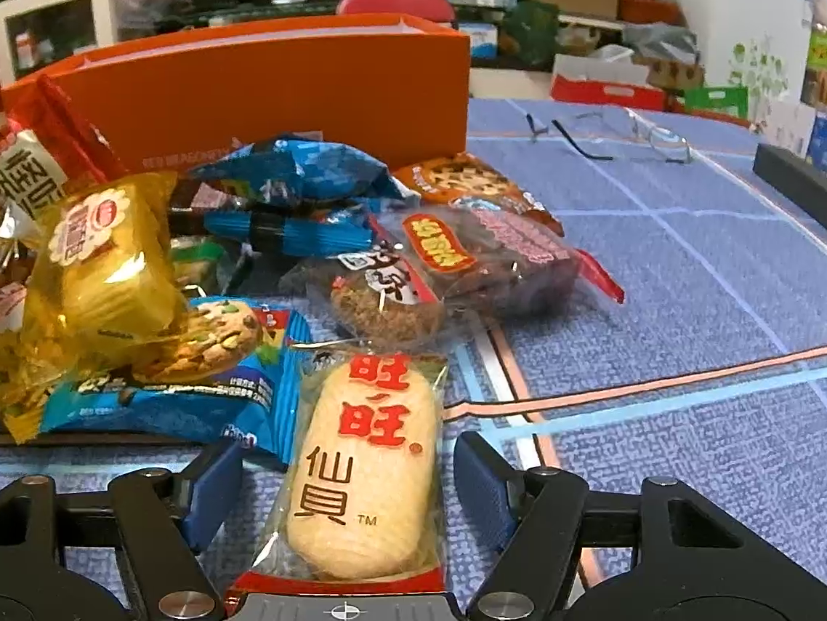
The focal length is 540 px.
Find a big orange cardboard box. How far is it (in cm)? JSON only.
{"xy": [378, 83], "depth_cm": 29.3}
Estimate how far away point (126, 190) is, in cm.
19.7
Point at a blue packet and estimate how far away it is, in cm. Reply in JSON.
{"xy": [286, 171], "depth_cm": 21.5}
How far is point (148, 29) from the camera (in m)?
1.48
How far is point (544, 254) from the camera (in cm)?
21.0
